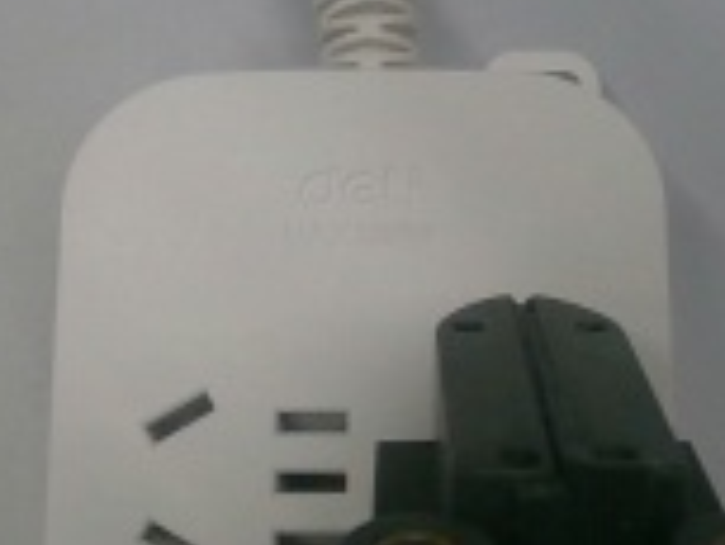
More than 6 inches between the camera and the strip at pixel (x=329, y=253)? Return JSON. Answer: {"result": false}
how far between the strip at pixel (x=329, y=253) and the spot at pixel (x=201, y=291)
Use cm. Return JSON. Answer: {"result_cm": 1.5}
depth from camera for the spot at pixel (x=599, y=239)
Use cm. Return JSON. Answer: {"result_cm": 11.2}
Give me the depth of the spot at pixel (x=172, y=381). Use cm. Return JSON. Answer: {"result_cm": 11.2}
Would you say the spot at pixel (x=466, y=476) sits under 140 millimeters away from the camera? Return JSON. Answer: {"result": true}
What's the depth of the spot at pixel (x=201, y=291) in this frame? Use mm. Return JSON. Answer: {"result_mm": 113}
